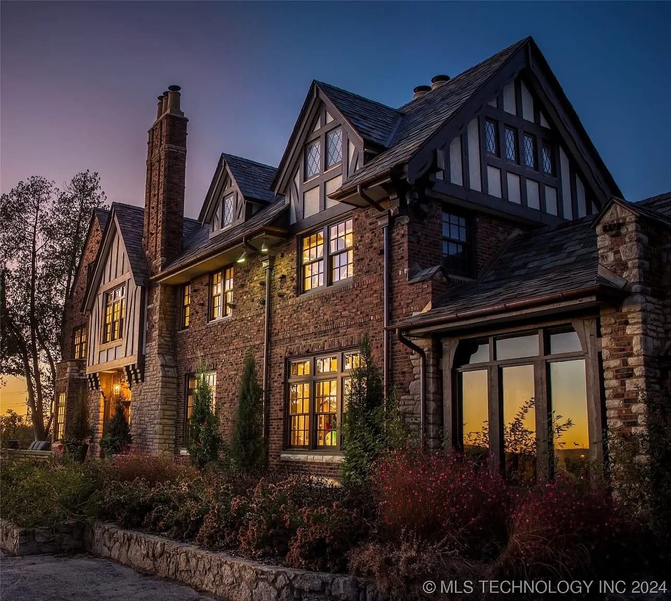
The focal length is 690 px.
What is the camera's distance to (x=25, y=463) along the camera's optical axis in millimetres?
15477

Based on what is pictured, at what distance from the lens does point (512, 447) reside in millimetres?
10875

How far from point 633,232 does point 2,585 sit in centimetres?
995

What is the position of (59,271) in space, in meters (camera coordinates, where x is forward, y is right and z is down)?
(31.62, -12.72, -1.33)

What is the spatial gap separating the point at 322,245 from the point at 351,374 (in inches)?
146

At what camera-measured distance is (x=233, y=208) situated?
64.3 feet

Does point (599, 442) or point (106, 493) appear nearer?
point (599, 442)

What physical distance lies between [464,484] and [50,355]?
27.5 m

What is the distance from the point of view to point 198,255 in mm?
18656

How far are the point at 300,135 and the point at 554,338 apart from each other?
8.41 m

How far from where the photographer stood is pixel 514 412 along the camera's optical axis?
1119cm

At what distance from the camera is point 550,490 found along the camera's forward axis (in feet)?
24.2

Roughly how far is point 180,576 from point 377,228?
24.7 ft

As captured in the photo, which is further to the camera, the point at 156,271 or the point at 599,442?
the point at 156,271

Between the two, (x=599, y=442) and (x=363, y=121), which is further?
(x=363, y=121)

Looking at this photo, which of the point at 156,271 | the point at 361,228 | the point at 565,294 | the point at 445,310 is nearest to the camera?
the point at 565,294

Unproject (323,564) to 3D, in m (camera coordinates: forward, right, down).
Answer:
(7.97, -0.14, 3.06)

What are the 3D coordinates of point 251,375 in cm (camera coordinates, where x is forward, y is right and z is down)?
(1555, -189, 171)

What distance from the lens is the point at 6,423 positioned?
111ft

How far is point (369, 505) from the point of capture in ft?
30.1

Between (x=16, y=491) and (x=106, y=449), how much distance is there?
9529 mm

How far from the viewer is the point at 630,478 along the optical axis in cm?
820

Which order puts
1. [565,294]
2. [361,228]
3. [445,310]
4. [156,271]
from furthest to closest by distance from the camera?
[156,271] → [361,228] → [445,310] → [565,294]
